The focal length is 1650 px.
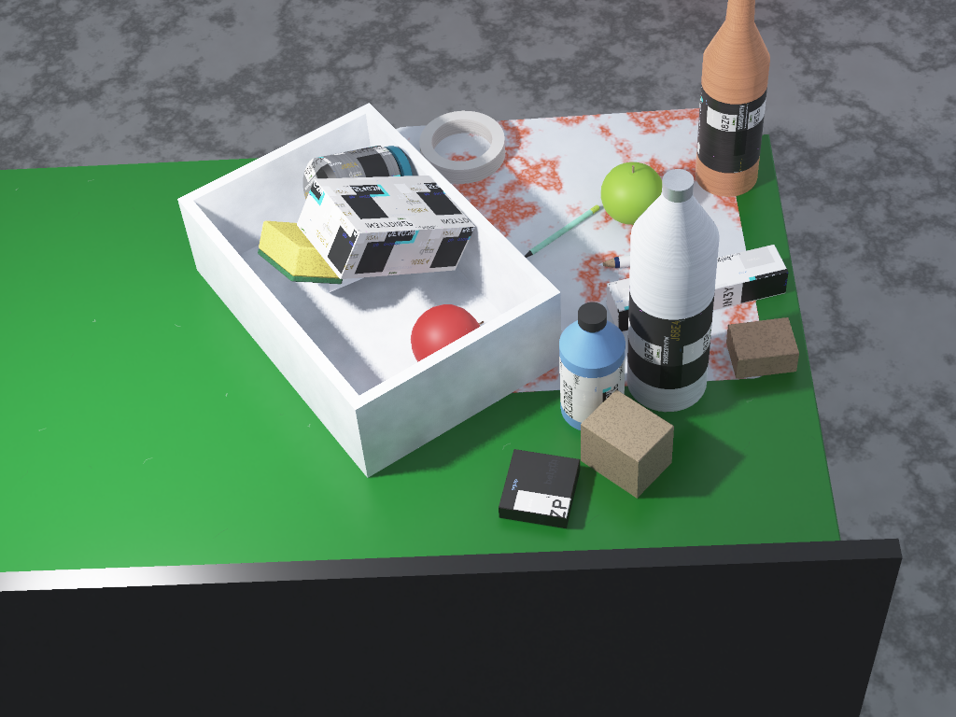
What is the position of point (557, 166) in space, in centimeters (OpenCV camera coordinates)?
(9.9, -23.9, 205.1)

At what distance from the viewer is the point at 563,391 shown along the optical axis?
5.795 feet

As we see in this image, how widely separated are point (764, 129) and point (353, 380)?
1.441 meters

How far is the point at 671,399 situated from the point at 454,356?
24.8 cm

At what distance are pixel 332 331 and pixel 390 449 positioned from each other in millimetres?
201

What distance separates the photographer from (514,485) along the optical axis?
5.663ft

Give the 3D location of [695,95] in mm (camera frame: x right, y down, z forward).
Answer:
(410, -496, 3112)

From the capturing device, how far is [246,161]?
2.086 m

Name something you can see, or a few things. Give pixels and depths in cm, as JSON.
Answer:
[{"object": "box", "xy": [762, 347], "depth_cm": 180.8}]

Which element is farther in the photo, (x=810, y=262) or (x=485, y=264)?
(x=810, y=262)

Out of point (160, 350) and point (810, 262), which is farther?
point (810, 262)

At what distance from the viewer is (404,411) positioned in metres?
1.728

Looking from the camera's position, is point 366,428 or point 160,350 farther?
point 160,350

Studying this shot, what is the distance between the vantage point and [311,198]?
70.19 inches

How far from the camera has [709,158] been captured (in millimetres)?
1967

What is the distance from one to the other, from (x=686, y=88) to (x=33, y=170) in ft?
4.706

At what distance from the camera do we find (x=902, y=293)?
9.108ft

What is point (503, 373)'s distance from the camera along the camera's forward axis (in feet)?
5.890
